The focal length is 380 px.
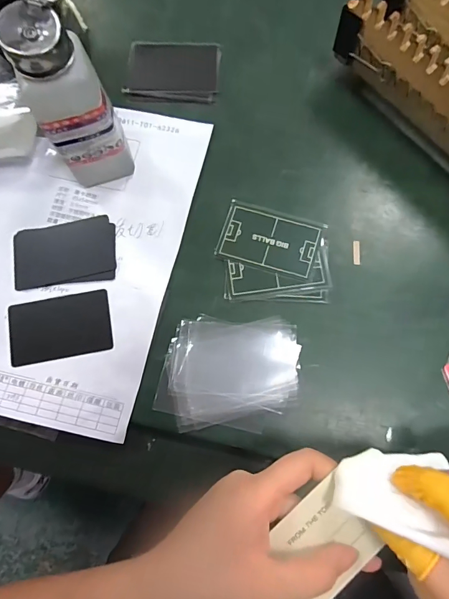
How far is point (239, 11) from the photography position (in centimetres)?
42.1

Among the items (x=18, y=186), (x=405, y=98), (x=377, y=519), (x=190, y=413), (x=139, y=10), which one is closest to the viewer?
(x=377, y=519)

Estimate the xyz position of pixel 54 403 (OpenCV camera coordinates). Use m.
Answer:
(-0.136, 0.084, 0.310)

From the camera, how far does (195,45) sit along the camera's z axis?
0.401 m

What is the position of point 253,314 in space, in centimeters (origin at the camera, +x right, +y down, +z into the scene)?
(2.5, 1.4, 32.3)

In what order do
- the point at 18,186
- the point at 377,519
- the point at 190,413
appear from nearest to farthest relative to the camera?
the point at 377,519 → the point at 190,413 → the point at 18,186

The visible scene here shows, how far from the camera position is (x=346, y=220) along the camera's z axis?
342mm

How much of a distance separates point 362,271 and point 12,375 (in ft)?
1.004

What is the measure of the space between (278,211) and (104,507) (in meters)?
0.999

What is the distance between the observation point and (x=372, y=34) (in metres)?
0.318

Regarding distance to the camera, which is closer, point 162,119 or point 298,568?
point 298,568

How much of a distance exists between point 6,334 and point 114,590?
0.216 metres

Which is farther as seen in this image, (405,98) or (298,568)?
(405,98)

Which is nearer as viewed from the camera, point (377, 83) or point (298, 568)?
point (298, 568)

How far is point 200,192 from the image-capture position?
1.164 feet

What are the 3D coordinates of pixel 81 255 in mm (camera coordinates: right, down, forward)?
(-125, -38, 347)

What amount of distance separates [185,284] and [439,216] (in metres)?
0.232

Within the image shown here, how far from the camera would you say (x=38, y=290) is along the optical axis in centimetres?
34.3

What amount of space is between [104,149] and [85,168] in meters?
0.029

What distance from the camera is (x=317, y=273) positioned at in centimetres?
32.7

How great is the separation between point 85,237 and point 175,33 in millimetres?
238

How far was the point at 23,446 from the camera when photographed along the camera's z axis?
92.0cm

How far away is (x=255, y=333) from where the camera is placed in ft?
1.038
